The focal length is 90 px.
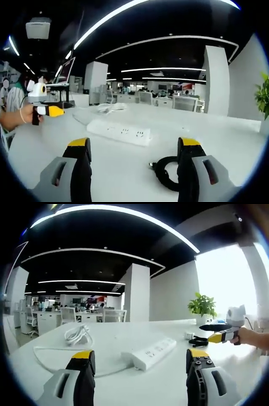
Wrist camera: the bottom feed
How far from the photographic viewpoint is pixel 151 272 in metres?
3.44

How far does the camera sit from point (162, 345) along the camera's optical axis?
0.910 feet

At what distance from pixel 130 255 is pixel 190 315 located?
252.8cm

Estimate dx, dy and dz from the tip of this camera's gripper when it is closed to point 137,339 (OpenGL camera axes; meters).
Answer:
(0.000, -0.094, -0.302)

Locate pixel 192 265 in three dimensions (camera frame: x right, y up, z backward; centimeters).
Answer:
(162.8, 133.8, -206.0)

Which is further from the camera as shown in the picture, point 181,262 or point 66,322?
point 181,262

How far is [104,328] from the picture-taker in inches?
24.84

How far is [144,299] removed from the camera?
307.8 cm

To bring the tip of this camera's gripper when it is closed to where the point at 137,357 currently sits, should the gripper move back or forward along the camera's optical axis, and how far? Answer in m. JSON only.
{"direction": "forward", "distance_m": 0.071}

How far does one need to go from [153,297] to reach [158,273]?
1024mm

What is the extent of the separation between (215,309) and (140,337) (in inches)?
34.49

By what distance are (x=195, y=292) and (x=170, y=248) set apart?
1.95 m

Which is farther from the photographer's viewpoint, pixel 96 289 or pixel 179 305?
pixel 96 289

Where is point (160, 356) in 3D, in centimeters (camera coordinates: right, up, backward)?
(6.3, -13.2, -22.7)

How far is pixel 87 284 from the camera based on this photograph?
4.54 metres

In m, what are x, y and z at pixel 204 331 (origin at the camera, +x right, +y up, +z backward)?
(0.485, -0.158, -0.508)

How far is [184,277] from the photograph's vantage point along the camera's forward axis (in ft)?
7.71

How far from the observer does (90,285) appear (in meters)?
4.71

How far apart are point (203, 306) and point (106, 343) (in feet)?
3.01

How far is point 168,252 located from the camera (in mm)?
2189

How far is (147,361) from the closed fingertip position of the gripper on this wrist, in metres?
0.10

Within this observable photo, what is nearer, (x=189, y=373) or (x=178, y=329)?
(x=189, y=373)

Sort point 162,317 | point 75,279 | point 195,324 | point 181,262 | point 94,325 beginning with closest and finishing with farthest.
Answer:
point 94,325 < point 195,324 < point 181,262 < point 162,317 < point 75,279

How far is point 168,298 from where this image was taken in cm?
297.2

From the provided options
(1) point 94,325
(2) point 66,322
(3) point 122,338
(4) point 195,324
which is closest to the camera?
(3) point 122,338

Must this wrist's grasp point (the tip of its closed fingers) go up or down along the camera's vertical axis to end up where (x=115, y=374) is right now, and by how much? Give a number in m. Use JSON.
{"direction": "down", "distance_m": 0.093}

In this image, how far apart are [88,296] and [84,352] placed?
18.395 feet
